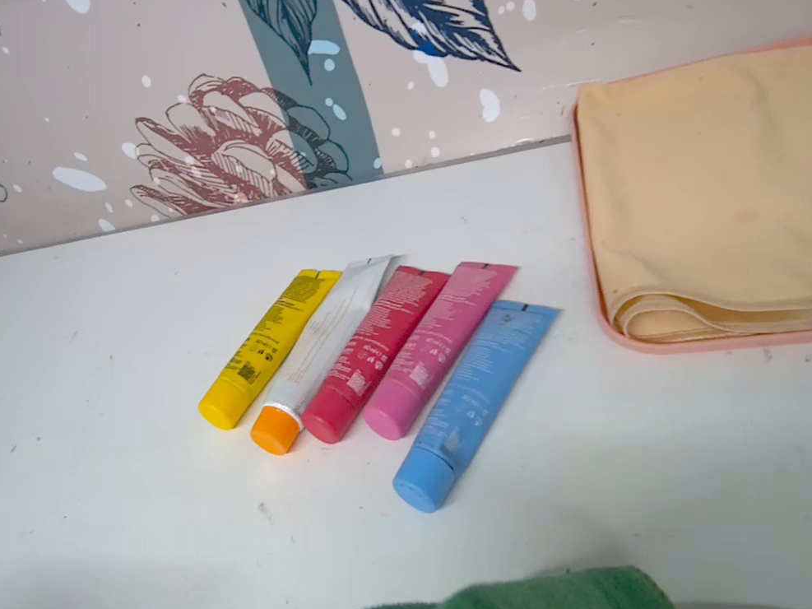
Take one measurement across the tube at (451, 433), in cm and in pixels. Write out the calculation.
True size ~ 14.1 cm
Endpoints: (410, 504), (527, 305)
Size in the image = sqrt((527 - 410)**2 + (504 - 305)**2) = 231 px
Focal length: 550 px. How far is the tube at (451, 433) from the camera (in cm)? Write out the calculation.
Distance from the camera = focal length * true size / size in the image = 550 * 14.1 / 231 = 33.6 cm
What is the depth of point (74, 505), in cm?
39.8
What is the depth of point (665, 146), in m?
0.394
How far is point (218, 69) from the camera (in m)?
0.523
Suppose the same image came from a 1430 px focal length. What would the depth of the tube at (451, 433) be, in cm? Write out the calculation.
Distance from the camera = focal length * true size / size in the image = 1430 * 14.1 / 231 = 87.3 cm
